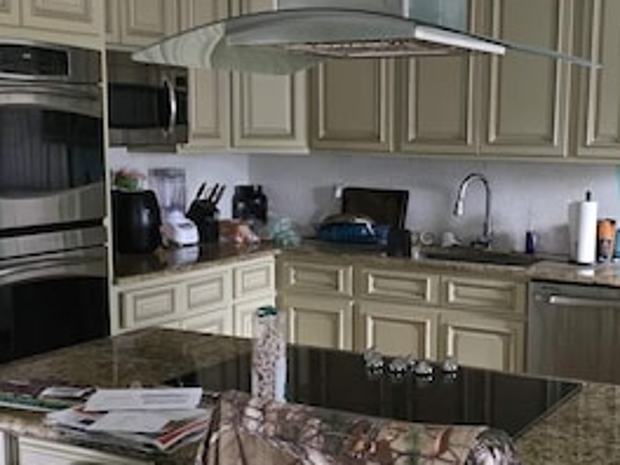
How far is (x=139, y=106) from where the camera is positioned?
434 centimetres

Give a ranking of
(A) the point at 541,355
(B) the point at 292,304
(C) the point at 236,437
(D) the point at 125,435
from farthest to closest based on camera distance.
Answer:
(B) the point at 292,304
(A) the point at 541,355
(D) the point at 125,435
(C) the point at 236,437

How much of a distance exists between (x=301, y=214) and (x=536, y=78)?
5.42 feet

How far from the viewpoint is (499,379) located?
93.5 inches

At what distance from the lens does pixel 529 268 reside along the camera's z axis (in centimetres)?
423

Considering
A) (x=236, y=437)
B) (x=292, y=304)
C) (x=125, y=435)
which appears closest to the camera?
(x=236, y=437)

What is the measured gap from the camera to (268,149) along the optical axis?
500cm

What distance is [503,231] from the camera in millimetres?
4835

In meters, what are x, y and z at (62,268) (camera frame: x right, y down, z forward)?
(-0.89, 0.14, 3.65)

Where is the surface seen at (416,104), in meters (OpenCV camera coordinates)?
(0.52, -0.61, 4.73)

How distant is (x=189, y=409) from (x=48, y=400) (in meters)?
0.35

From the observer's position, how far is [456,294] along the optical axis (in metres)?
4.40

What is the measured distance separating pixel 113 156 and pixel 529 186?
6.60ft

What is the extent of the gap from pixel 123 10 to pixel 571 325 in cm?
231

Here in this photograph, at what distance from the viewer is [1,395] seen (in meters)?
2.31

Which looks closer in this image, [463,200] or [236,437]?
[236,437]

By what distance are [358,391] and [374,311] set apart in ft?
7.89

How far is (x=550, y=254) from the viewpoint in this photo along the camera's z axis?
183 inches

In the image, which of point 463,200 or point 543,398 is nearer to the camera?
point 543,398

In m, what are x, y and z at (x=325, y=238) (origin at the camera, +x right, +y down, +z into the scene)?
(0.09, 0.03, 5.11)

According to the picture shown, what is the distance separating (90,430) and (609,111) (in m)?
2.96

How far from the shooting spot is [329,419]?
4.02 feet
